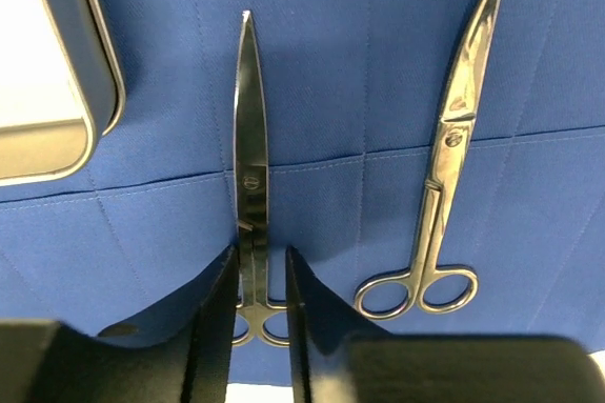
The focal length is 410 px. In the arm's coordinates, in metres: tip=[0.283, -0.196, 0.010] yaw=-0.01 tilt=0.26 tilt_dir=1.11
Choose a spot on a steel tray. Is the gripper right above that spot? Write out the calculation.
Steel tray: at (100, 77)
Going straight down, the gripper lands at: (261, 254)
Offset right in the picture ≈ -0.035 m
Offset up in the picture ≈ 0.073 m
Picture right, in the arm's axes = (cos(yaw), sin(yaw)) = (cos(-0.01), sin(-0.01)) = (1.000, -0.010)
Picture up, in the arm's axes = (-sin(yaw), cos(yaw)) = (0.010, 1.000)
Move = offset right · picture right + offset up · picture up = -0.035 · (1.000, -0.010) + 0.073 · (0.010, 1.000) = (-0.034, 0.073) m
New position = tip + move = (0.283, -0.196) + (-0.034, 0.073) = (0.249, -0.123) m
Distance to move = √((-0.034)² + 0.073²) = 0.081 m
Lined up (within 0.02 m)? 0.081 ≥ 0.02, so no
